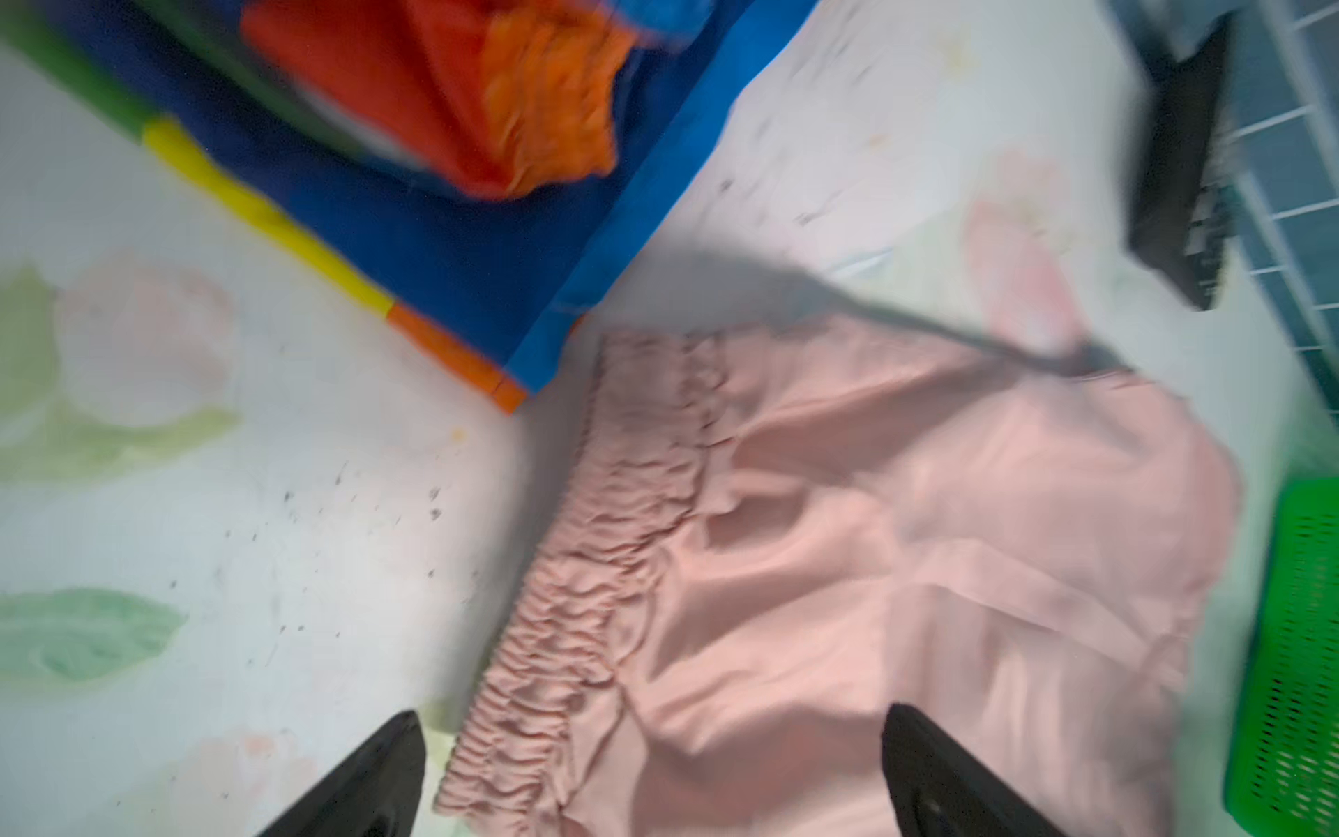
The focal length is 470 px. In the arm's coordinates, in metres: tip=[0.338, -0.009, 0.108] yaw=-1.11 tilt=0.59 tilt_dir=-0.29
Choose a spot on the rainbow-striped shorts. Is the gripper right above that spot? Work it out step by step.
Rainbow-striped shorts: pixel (434, 144)
Where the gripper would land: (564, 612)
Error right in the image ≈ -0.036 m
Error up in the image ≈ 0.128 m
Image right, in the arm's axes = (cos(yaw), sin(yaw)) = (cos(-1.11), sin(-1.11)) = (0.445, -0.896)
Image up, in the arm's axes = (-sin(yaw), cos(yaw)) = (0.896, 0.445)
Move = error right × image right + error up × image up = -0.036 × (0.445, -0.896) + 0.128 × (0.896, 0.445) = (0.099, 0.089) m
Target = tip + move = (0.338, -0.009) + (0.099, 0.089) = (0.437, 0.080) m
Distance to move = √(0.099² + 0.089²) = 0.133 m
Lined up (within 0.02 m)? 0.133 ≥ 0.02, so no
